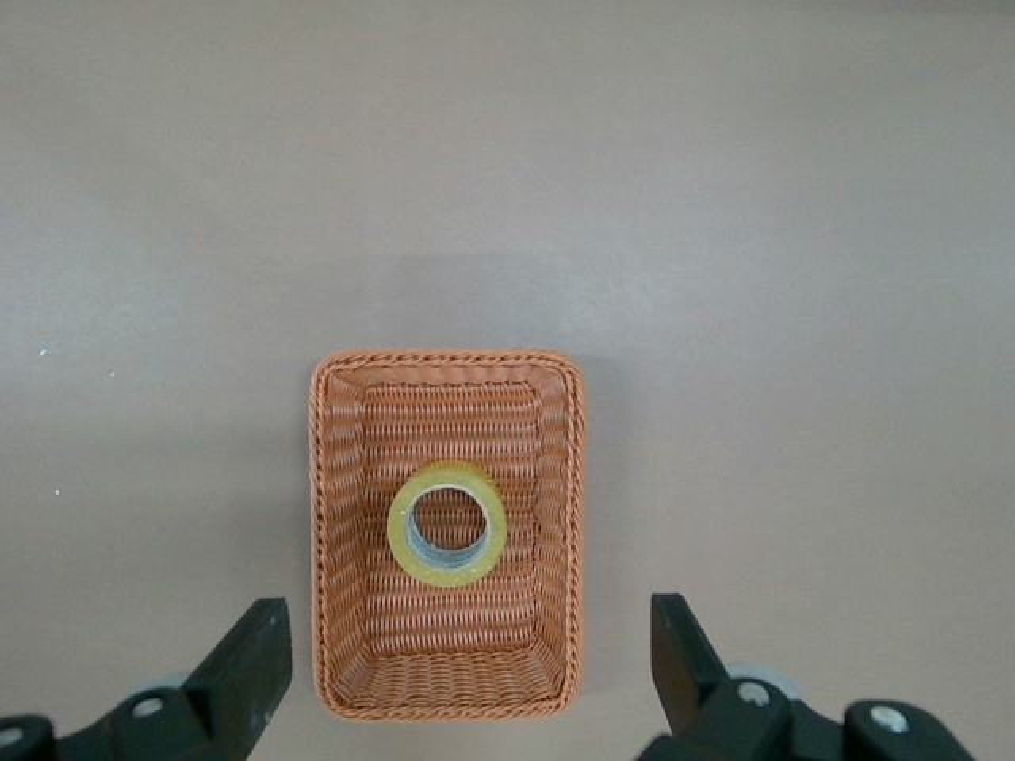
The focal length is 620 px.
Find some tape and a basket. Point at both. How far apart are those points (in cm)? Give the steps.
Tape: pixel (432, 563), depth ≈ 57.0 cm
Basket: pixel (406, 649), depth ≈ 61.8 cm
Offset in the image plane ≈ 10.6 cm
Depth offset = 61.8 - 57.0 = 4.8 cm
Distance = √(offset in the image plane² + depth offset²) = √(10.6² + 4.8²) = 11.6 cm
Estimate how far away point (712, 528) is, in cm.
61.9
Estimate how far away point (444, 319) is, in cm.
60.4
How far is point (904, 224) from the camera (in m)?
0.607
